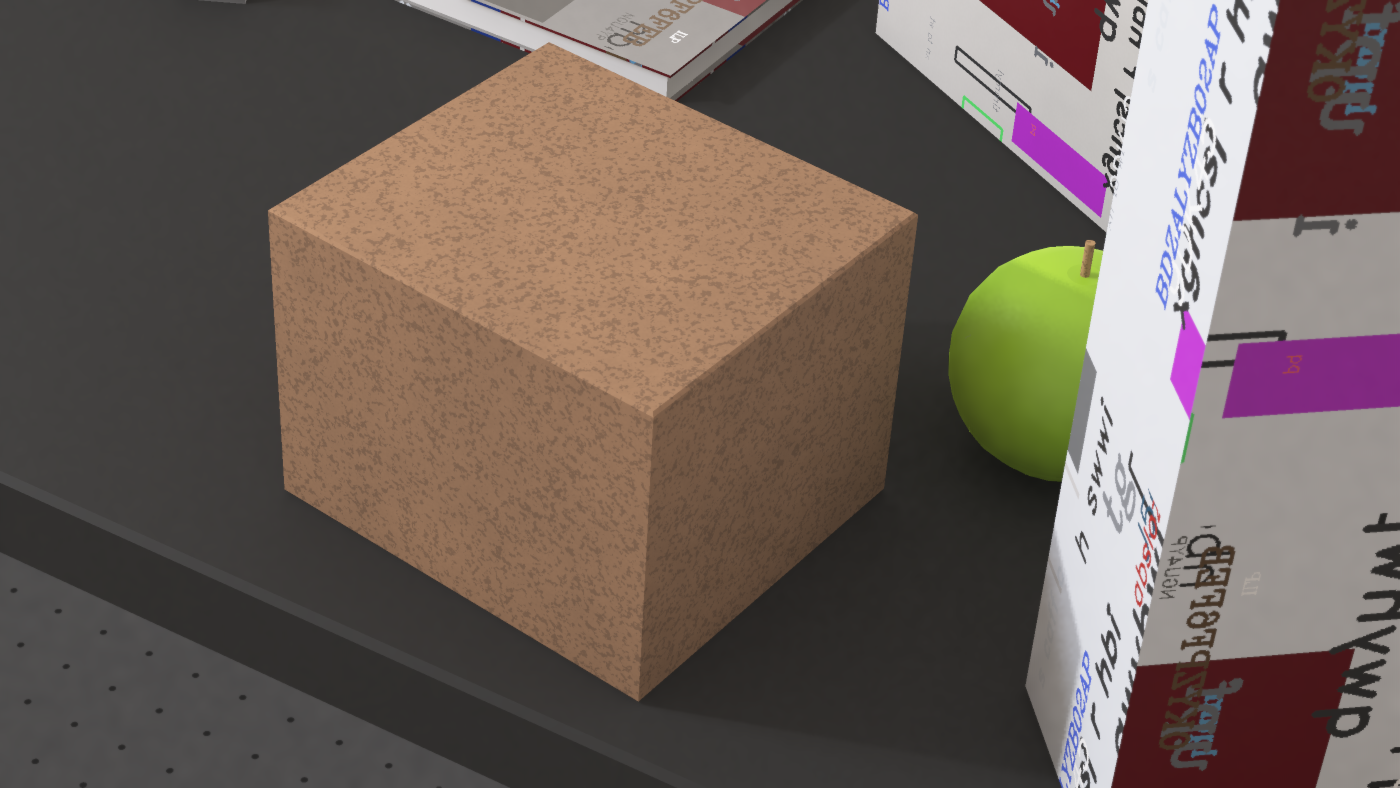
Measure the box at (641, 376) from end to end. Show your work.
True size ~ 16.3 cm
Edge pixels: (316, 181), (860, 507)
Size in pixels = sqrt((860 - 316)**2 + (507 - 181)**2) = 634 px
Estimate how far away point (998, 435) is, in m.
0.691
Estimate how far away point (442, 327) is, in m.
0.619
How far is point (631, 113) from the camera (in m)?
0.679
